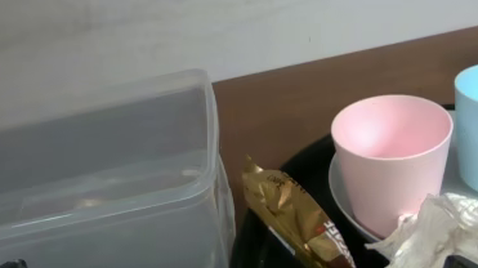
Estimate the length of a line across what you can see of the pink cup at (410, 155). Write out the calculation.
Physical size ~ 7.1 cm
Opposite edges: (342, 178), (449, 143)
Apparent size = sqrt((449 - 342)**2 + (178 - 143)**2) = 113 px
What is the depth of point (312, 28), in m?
0.60
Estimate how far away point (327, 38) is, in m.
0.61
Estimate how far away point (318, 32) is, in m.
0.61
